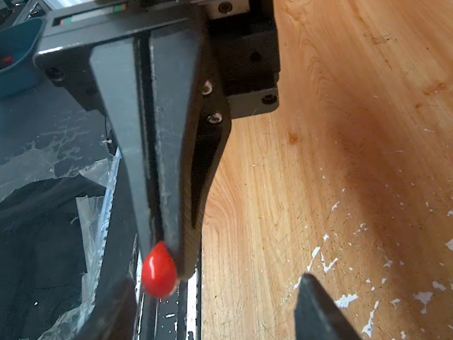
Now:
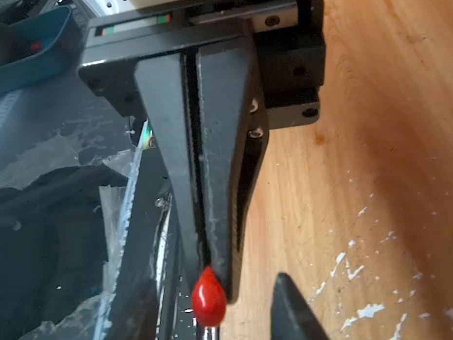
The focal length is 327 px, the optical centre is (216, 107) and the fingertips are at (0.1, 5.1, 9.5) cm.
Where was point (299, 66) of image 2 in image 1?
[254, 52]
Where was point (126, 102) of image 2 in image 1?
[87, 94]
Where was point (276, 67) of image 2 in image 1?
[233, 54]
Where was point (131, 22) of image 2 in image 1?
[88, 12]
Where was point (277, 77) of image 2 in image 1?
[235, 65]
